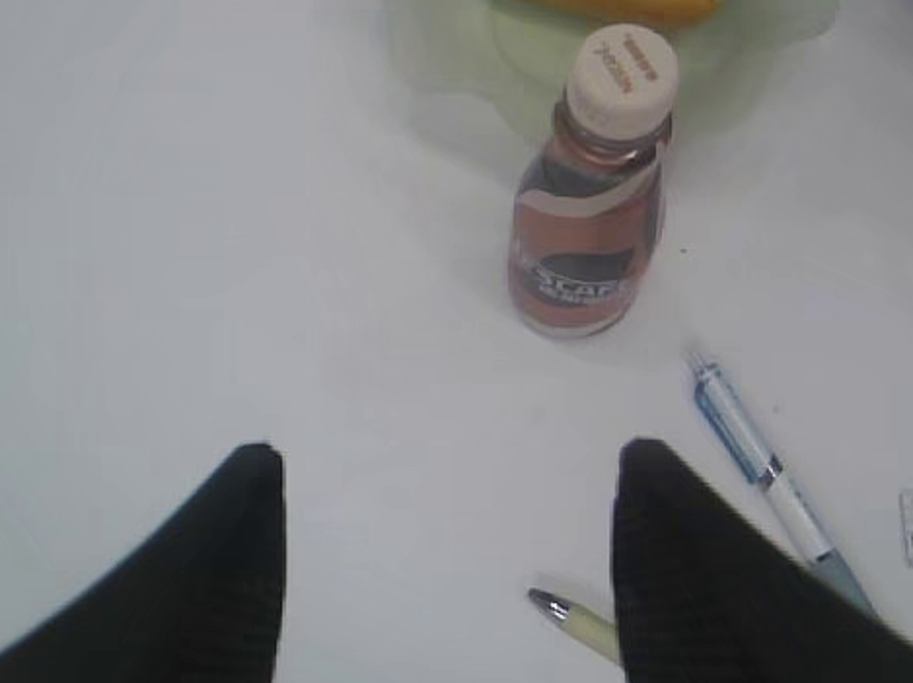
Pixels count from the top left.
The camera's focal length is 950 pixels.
1. Robot self-check: advance 5.5 inches in gripper direction; still short of the blue-grey pen at (717, 401)?
Yes.
2. In the left-right direction, how far is the blue-grey pen at (717, 401) from the fingers?
Right 4.5 inches.
